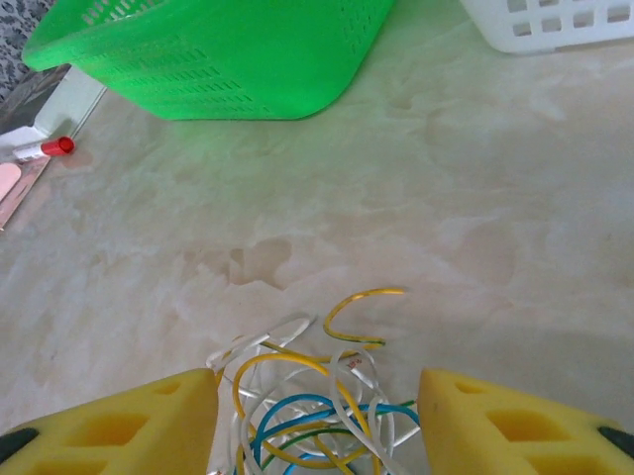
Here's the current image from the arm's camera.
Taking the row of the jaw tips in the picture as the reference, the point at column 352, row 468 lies below it.
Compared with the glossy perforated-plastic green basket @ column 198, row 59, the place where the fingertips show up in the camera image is lower.
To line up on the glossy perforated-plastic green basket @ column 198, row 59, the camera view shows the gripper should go up.
